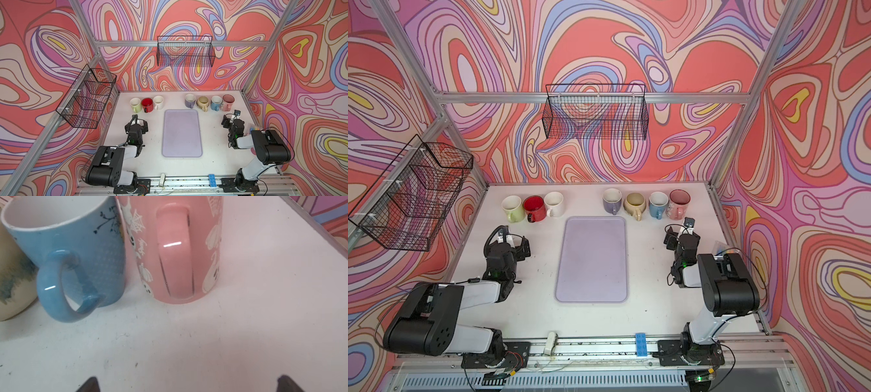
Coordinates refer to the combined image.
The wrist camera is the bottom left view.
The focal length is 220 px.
(1) How far forward of the tool tip is the pink mug near <172, 210>, along the tool axis?
Solution: approximately 7.4 centimeters
(2) Lateral shift needed to align the end effector with the pink mug near <172, 210>?
Solution: left 0.6 centimeters
(3) Before grasping, in my camera's picture, do I need to go up or down to point straight at the pink mug near <172, 210>?
Solution: up
